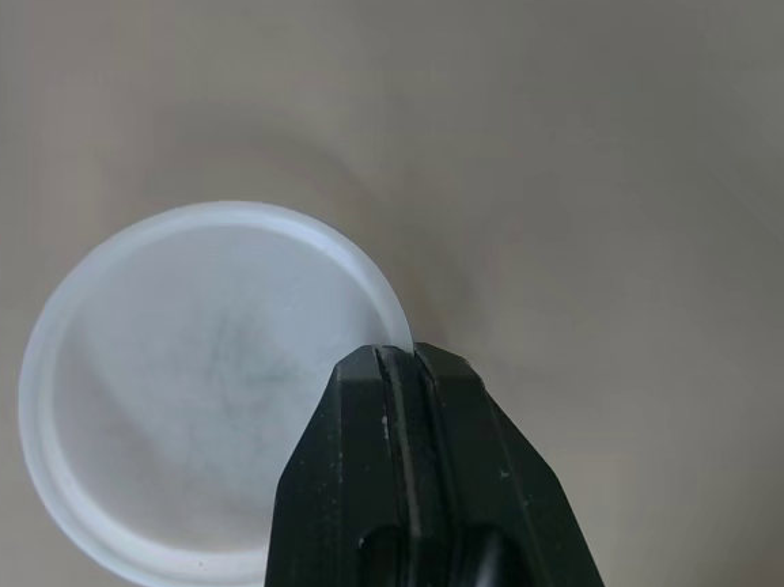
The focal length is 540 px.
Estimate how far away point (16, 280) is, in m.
0.100
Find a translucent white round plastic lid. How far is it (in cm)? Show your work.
Location: (184, 351)
Opposite edges: (88, 552), (297, 214)
Span in the image = √((297 - 88)² + (552 - 214)²) = 397 px
Actual span ≈ 6.9 cm
Distance = focal length · actual span / span in the image = 540 · 6.9 / 397 = 9.4 cm
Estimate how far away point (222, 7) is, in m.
0.092
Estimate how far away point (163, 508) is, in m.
0.096
